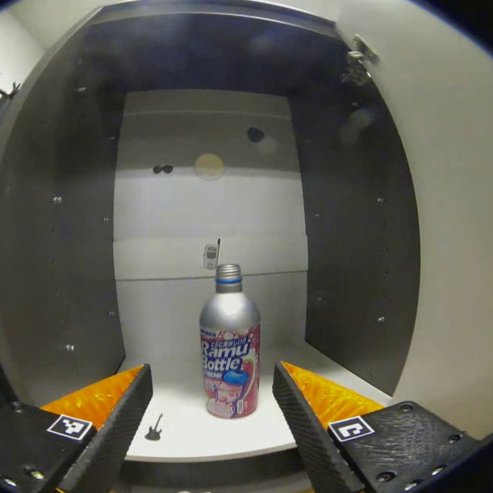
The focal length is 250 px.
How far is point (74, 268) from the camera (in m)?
0.239
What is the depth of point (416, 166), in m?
0.177
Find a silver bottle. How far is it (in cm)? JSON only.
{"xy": [229, 349], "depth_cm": 22.4}
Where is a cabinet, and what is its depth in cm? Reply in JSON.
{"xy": [50, 231], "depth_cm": 18.5}
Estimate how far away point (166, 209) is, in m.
0.408
